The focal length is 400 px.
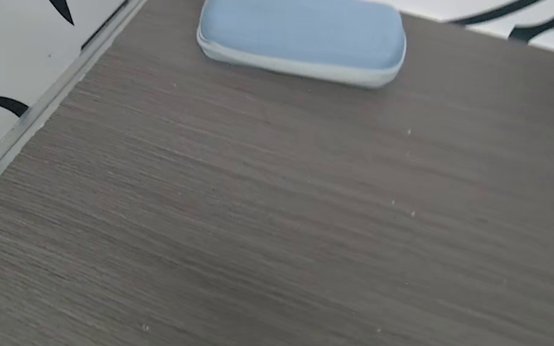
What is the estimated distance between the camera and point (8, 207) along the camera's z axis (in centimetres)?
25.5

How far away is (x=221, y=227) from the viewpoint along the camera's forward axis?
265mm

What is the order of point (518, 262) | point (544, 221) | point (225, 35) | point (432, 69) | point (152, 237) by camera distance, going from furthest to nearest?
1. point (432, 69)
2. point (225, 35)
3. point (544, 221)
4. point (518, 262)
5. point (152, 237)

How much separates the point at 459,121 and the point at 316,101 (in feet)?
0.398

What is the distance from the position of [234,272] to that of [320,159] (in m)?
0.108

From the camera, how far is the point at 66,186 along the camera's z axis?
27.0cm

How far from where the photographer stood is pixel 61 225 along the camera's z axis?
252 millimetres

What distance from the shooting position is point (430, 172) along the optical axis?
1.034 feet

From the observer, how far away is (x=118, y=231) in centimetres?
25.5

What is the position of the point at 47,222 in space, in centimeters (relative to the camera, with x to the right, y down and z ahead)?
(-15.1, 3.0, 25.2)

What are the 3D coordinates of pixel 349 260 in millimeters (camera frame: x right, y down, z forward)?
(45, 52, 263)

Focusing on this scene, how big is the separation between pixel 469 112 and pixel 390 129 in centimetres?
7.9

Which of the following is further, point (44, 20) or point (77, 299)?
point (44, 20)

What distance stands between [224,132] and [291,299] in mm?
133

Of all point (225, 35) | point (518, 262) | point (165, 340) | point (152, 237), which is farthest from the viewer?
point (225, 35)

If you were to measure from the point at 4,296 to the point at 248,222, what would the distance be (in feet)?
0.496

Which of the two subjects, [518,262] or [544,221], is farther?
[544,221]

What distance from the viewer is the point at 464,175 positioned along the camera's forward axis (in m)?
0.317

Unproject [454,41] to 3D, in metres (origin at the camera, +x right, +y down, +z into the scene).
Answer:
(0.179, -0.126, 0.431)

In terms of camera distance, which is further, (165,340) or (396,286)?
(396,286)

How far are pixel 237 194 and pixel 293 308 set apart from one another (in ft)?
0.271

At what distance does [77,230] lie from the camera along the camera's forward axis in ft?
0.824

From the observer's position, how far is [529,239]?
29.0cm
